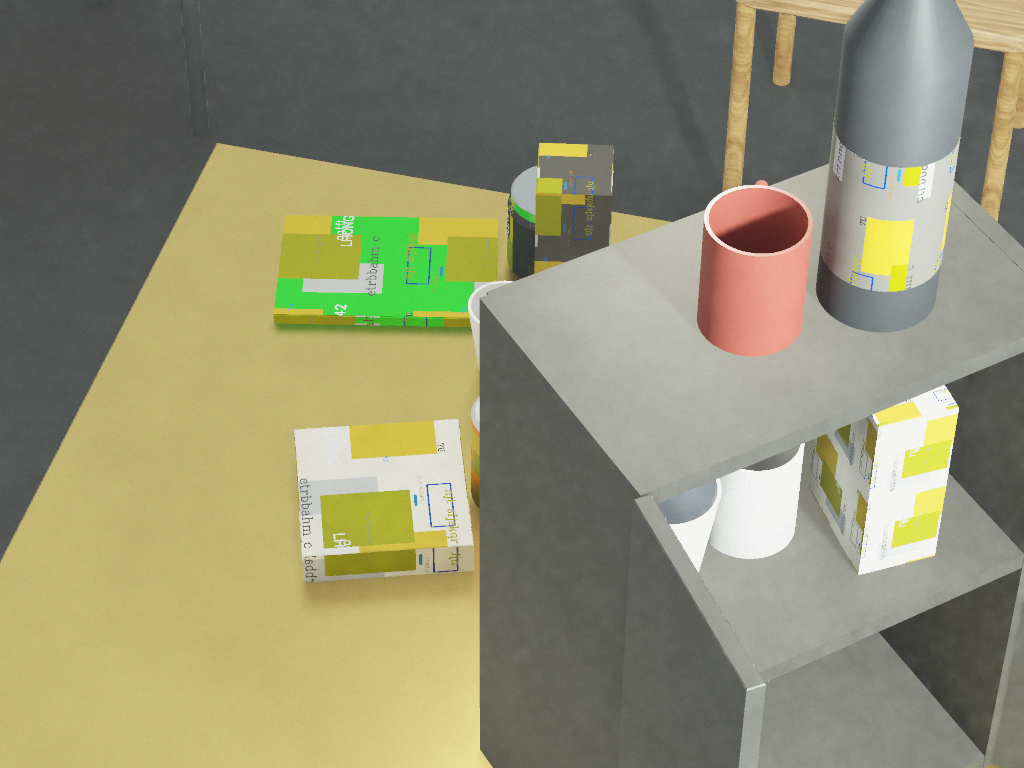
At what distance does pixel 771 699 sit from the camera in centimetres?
249.2

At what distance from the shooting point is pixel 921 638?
2.478 meters

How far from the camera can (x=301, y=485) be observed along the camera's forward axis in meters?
2.642

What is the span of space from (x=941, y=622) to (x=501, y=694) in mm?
381

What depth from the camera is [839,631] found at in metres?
2.212

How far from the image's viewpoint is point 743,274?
6.587 ft

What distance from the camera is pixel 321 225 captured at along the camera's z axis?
2.936 meters

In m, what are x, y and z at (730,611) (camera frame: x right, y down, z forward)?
(0.169, 0.176, 2.226)

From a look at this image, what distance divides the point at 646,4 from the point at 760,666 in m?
2.705

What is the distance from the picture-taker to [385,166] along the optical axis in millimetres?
4457

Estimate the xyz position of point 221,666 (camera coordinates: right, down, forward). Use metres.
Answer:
(-0.255, 0.248, 2.534)

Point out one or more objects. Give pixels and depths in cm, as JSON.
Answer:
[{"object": "box", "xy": [383, 500], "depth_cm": 262.9}, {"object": "book", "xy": [383, 269], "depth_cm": 288.9}]

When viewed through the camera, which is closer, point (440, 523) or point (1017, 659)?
point (1017, 659)

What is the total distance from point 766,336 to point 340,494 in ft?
2.261

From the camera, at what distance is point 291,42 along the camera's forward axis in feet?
15.345

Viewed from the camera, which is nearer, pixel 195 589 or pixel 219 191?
pixel 195 589

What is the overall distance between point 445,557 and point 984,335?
68.4cm

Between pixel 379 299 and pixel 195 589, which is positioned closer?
pixel 195 589
